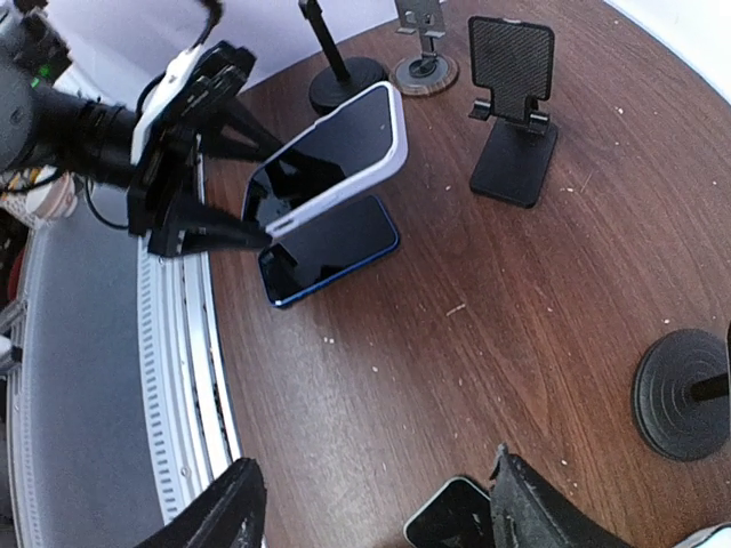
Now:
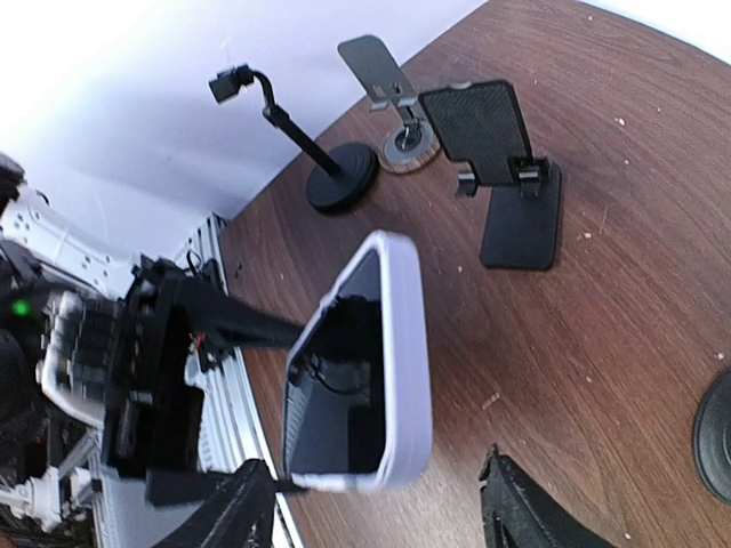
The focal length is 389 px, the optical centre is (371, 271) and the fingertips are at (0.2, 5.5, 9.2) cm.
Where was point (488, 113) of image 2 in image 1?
[525, 51]
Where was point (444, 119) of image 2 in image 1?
[485, 44]
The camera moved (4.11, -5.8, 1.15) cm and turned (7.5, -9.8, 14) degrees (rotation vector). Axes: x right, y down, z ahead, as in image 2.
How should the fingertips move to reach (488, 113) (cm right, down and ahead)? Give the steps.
Match in image 1: (525, 51)
Lens distortion: too large to triangulate
Estimated depth ≈ 23.7 cm
Right of the camera ≈ 7.8 cm
Down from the camera ≈ -10.5 cm
Offset = (right, down, depth) - fingertips = (7.8, -10.5, 23.7) - (0.2, 5.5, 9.2) = (7.6, -16.0, 14.5) cm
Would the fingertips close on that exact spot? no
